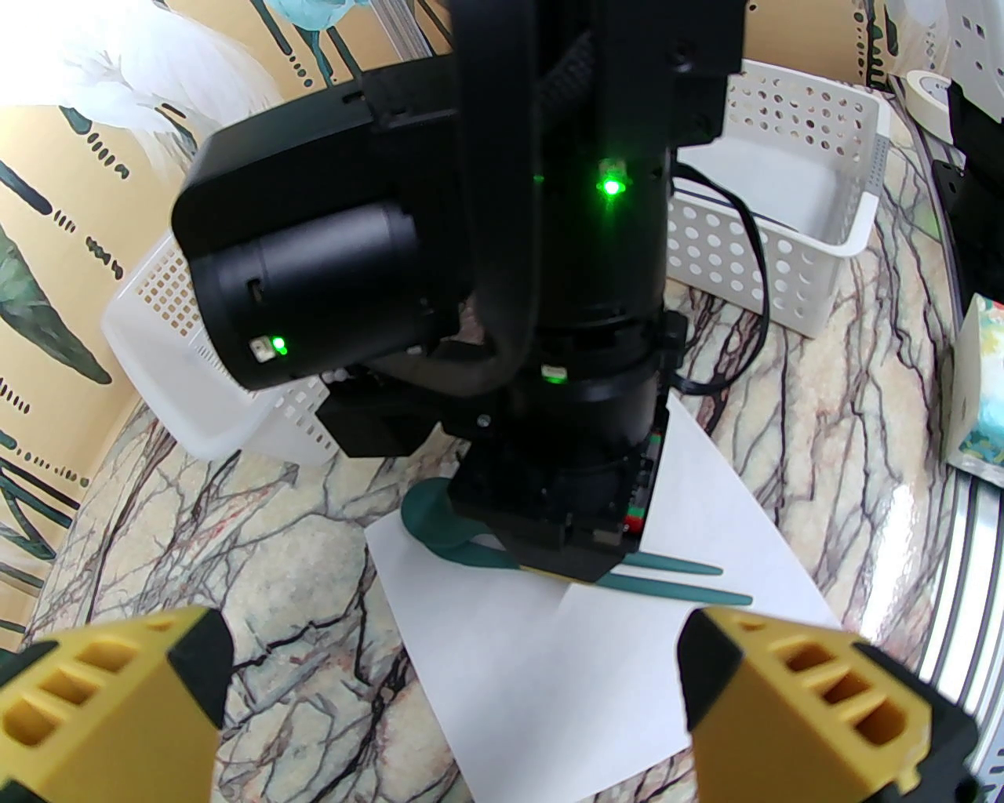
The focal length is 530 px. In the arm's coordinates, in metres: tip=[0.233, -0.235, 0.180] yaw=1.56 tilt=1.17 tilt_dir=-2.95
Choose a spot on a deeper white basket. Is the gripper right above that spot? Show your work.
Deeper white basket: at (803, 146)
Spot straight below the gripper: (582, 676)
Error right in the image ~ 0.265 m
Error up in the image ~ 0.327 m
Image right, in the arm's axes = (cos(yaw), sin(yaw)) = (cos(1.56), sin(1.56)) = (0.011, 1.000)
Image up, in the arm's axes = (-sin(yaw), cos(yaw)) = (-1.000, 0.011)
Move = error right * image right + error up * image up = 0.265 * (0.011, 1.000) + 0.327 * (-1.000, 0.011) = (-0.324, 0.269) m
Target = tip + move = (0.233, -0.235) + (-0.324, 0.269) = (-0.091, 0.034) m
Distance to move = sqrt((-0.324)**2 + 0.269**2) = 0.421 m
Lined up (within 0.02 m)? 0.421 >= 0.02, so no
